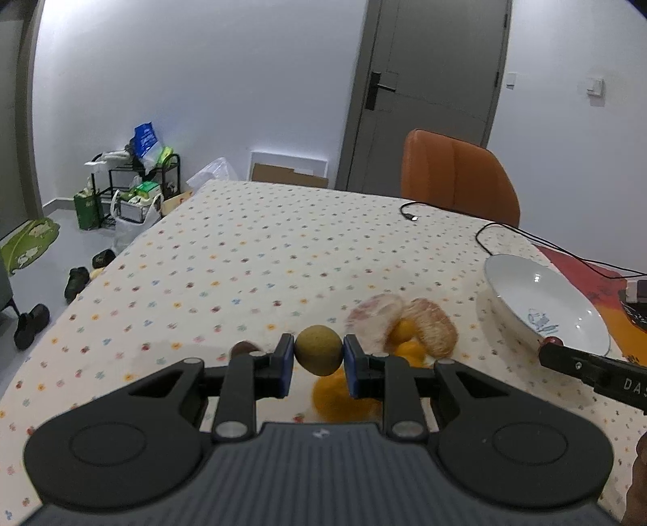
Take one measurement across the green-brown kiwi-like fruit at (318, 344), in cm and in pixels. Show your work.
Actual size ≈ 2.4 cm
Endpoints: (318, 325), (318, 376)
Size in the image = 376 − 325 = 51 px
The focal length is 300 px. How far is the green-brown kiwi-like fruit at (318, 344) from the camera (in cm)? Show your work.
Distance = focal length × actual size / size in the image = 300 × 2.4 / 51 = 14.1 cm
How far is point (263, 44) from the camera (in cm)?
129.7
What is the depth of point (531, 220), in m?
1.152
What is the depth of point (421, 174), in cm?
64.1
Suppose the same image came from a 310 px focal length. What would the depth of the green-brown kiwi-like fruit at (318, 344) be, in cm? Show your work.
Distance = focal length × actual size / size in the image = 310 × 2.4 / 51 = 14.6 cm
